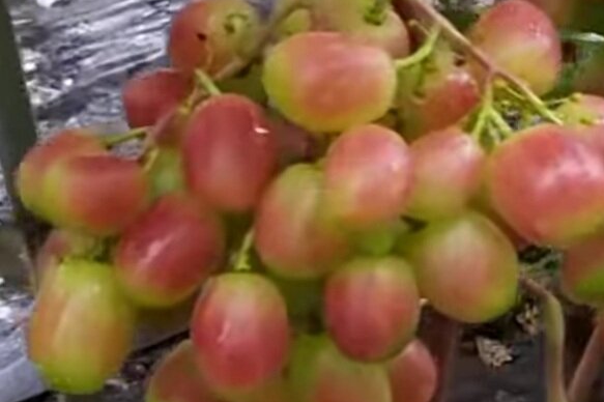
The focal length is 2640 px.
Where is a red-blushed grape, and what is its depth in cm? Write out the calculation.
Location: (240, 333)
Edge pixels: (240, 273), (240, 395)
Size in the image = 395 − 273 = 122 px
Physical size ≈ 2.8 cm
Depth = focal length × physical size ÷ size in the image = 2640 × 2.8 ÷ 122 = 60.6 cm
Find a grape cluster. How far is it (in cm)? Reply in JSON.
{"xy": [346, 375], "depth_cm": 61.2}
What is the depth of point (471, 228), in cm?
59.0
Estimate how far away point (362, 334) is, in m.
0.590
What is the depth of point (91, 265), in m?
0.610
